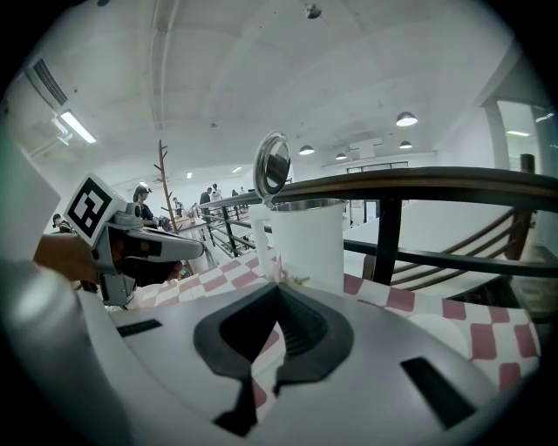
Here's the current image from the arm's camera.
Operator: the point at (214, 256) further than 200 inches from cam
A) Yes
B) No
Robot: B)
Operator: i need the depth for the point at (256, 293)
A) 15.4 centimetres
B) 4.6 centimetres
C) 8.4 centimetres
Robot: C)
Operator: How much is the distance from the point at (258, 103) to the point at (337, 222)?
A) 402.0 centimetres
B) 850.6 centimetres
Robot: A)
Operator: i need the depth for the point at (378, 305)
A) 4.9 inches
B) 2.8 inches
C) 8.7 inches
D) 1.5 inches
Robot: C)
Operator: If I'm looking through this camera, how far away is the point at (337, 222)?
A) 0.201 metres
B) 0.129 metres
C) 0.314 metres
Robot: A)
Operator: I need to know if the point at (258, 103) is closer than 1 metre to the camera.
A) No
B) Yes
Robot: A)
